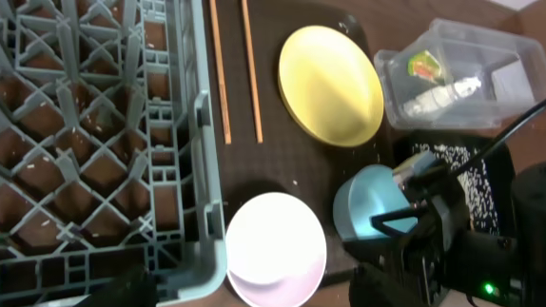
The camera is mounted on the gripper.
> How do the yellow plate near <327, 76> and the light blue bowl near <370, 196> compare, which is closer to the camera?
The light blue bowl.
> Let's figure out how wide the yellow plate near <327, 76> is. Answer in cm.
Around 18.4 cm.
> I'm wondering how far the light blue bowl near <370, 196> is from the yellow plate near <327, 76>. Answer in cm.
Around 19.3 cm.
